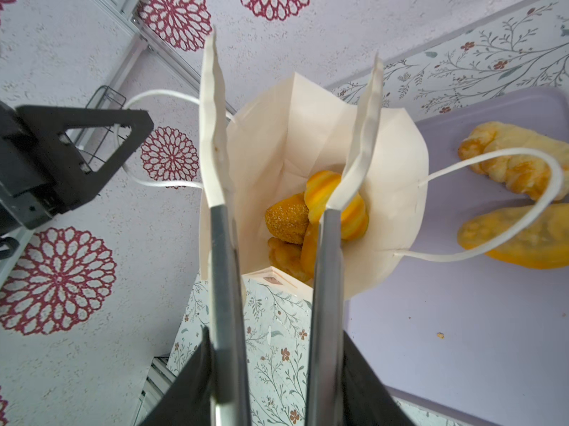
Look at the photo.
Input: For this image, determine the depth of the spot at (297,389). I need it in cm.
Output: 37.5 centimetres.
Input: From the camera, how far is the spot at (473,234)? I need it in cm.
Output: 28.2 centimetres.
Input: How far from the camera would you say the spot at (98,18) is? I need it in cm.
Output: 55.9 centimetres.
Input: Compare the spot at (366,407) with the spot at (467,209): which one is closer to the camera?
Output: The spot at (366,407).
